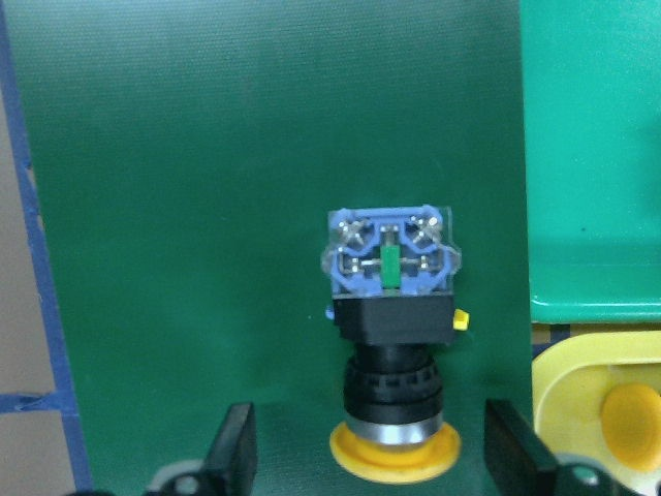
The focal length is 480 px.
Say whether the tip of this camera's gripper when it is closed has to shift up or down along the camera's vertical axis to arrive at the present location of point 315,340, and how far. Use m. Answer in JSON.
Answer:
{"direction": "up", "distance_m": 0.028}

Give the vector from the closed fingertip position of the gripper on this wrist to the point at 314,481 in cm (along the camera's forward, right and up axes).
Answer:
(0.2, -1.8, -2.1)

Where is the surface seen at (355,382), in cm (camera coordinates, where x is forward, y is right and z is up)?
(13.8, 0.7, -3.9)

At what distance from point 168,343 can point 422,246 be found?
8.5 centimetres

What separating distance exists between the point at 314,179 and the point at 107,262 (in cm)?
6.9

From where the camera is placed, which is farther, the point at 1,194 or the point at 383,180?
the point at 1,194

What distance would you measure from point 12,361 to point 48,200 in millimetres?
124

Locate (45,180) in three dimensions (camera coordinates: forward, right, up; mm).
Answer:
(143, -86, 20)

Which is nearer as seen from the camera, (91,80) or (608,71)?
(91,80)

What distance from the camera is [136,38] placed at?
0.139m

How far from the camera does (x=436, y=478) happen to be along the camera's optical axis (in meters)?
0.164

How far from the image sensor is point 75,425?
0.231 meters

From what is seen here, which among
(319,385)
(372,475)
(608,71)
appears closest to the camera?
(372,475)

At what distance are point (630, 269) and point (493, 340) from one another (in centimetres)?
11.2

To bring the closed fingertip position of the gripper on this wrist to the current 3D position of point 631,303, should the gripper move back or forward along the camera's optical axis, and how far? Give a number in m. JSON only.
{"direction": "forward", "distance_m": 0.044}

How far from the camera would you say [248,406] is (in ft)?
0.483

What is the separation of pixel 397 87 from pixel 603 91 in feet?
0.414

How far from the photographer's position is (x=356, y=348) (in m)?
0.141

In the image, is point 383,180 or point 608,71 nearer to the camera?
point 383,180

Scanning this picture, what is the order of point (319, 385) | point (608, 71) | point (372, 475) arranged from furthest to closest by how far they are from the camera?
point (608, 71), point (319, 385), point (372, 475)

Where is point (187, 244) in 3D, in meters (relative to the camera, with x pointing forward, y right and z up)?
(0.148, -0.045, 0.001)

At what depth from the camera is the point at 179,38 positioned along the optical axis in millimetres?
140

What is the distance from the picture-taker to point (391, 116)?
14.5cm

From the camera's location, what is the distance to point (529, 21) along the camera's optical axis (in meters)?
0.209

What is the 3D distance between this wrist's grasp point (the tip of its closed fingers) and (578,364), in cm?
10.2

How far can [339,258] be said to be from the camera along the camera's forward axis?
139 millimetres

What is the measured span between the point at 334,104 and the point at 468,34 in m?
0.045
